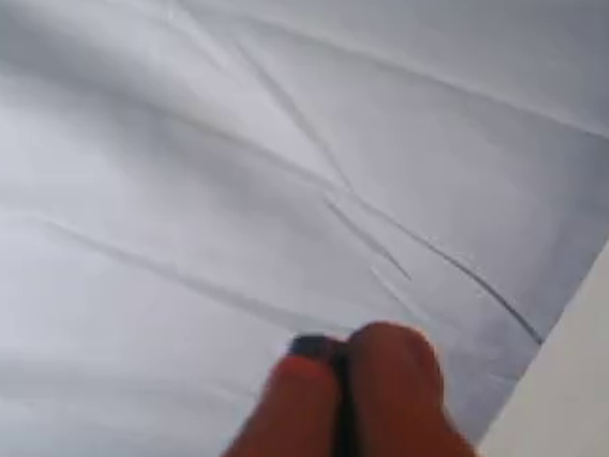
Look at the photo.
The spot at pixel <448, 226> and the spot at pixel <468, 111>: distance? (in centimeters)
The distance is about 11.4 cm.
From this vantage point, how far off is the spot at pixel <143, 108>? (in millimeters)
784 mm, roughly.
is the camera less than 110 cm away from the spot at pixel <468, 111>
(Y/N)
Y
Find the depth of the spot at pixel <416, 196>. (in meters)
The spot at pixel <416, 196> sits about 0.808 m away.
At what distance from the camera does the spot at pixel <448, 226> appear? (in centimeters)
That's 82.1 cm.
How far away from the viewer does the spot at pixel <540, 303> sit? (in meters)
Close to 0.853 m.
